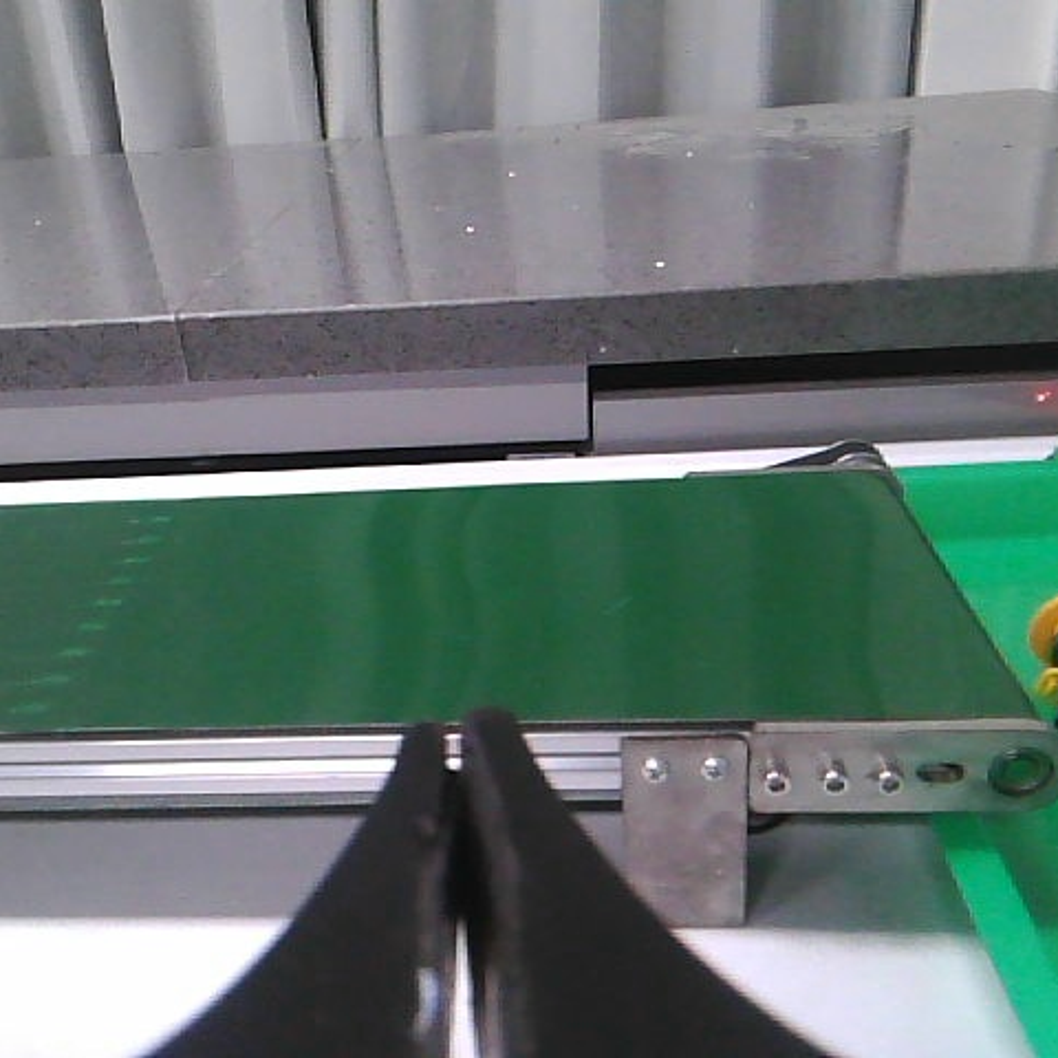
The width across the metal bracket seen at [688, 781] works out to 3.3cm.
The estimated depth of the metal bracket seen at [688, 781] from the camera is 29.7cm.
